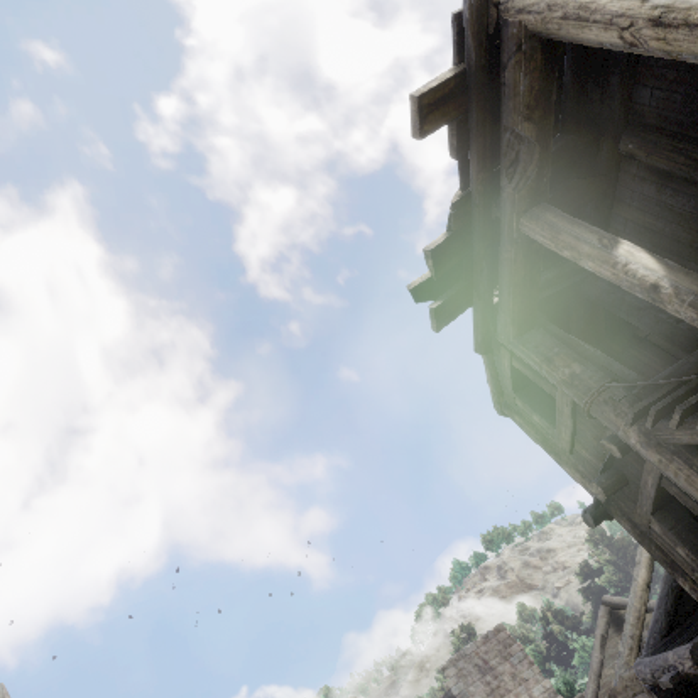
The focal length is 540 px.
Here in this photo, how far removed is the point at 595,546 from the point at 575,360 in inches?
2469

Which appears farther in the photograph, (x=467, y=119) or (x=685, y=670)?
(x=685, y=670)

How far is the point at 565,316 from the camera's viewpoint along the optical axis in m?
10.5

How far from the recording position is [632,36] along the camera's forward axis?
4.66 m

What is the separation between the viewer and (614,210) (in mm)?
8636

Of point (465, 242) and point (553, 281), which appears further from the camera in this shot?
point (553, 281)

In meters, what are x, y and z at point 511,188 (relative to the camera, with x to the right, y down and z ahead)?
(1.92, -1.89, 6.80)

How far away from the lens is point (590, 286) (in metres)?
9.14

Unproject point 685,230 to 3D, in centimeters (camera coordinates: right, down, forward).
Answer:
(450, -155, 775)

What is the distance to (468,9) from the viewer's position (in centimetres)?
584

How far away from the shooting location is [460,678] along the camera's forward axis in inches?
1102

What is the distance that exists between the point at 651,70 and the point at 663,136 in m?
0.80

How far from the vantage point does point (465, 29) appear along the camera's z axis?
236 inches

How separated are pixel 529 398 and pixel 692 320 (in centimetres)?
437

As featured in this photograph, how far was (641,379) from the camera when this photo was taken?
7.55 metres

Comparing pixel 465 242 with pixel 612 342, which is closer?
pixel 465 242

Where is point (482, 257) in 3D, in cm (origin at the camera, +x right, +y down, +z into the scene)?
(186, -125, 792)

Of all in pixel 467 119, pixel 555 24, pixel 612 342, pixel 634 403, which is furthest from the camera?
pixel 612 342

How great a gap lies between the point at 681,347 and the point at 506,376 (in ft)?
8.44

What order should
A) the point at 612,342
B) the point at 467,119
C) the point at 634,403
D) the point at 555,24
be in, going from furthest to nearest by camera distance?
the point at 612,342
the point at 634,403
the point at 467,119
the point at 555,24

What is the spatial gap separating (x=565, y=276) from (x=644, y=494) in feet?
11.7

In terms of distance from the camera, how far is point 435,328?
835cm

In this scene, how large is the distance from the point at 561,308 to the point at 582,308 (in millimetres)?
1165
